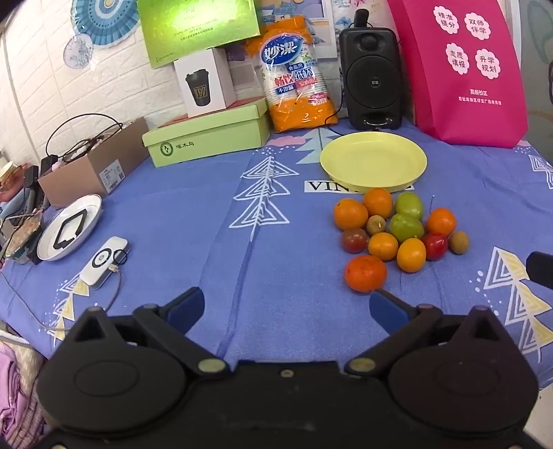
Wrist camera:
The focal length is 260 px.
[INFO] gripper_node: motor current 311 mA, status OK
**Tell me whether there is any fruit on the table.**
Yes, there is a group of fruit on the table.

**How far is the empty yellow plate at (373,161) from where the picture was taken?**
About 0.423m.

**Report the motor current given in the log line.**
The motor current is 311 mA.

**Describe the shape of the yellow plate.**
Round

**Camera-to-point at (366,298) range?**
About 0.240m.

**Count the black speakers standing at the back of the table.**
There is one black speaker.

